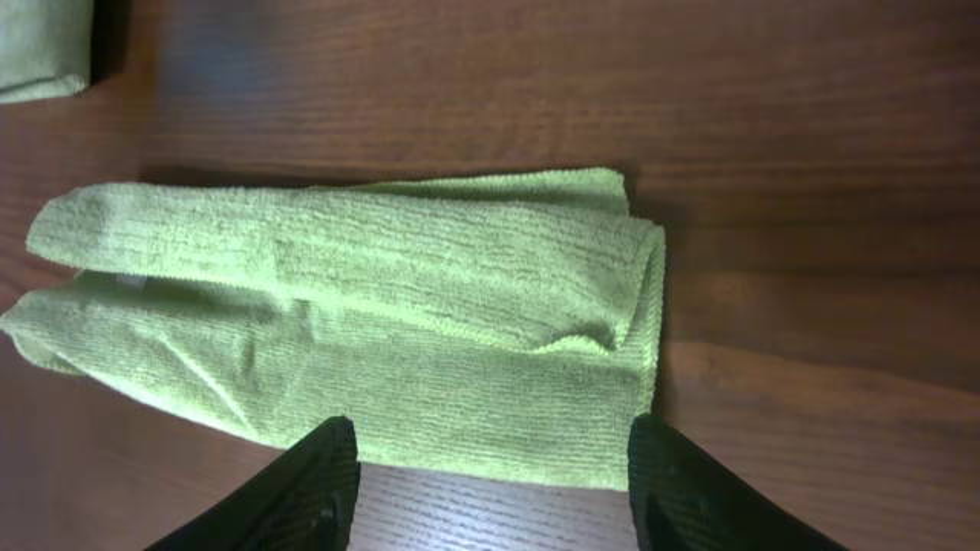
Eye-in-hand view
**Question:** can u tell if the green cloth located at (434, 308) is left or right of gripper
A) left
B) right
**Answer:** A

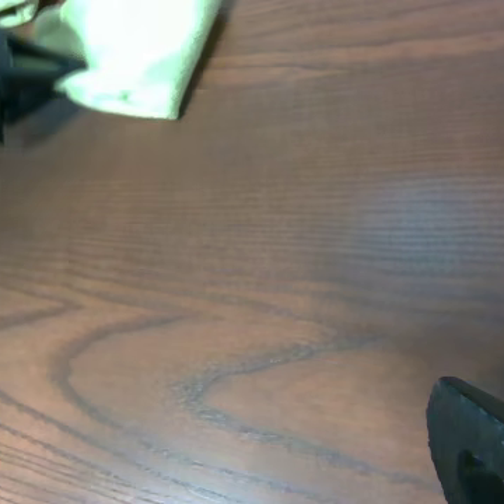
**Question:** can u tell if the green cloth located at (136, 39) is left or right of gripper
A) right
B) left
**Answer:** B

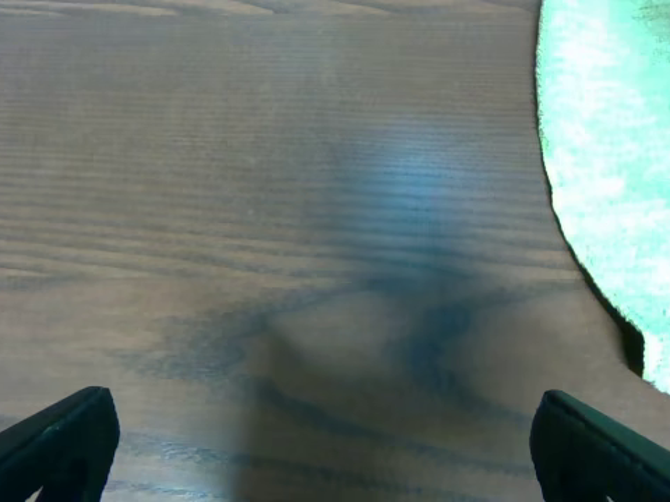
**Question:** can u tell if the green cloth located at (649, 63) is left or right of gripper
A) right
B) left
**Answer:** A

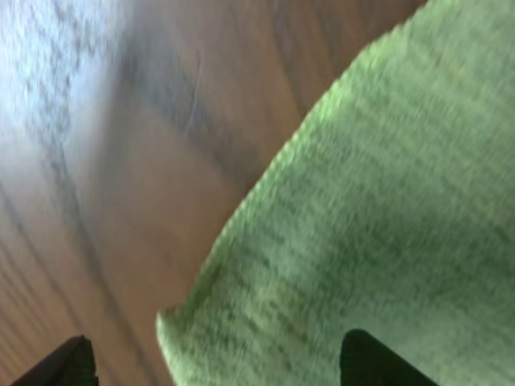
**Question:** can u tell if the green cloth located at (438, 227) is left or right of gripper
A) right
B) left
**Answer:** A

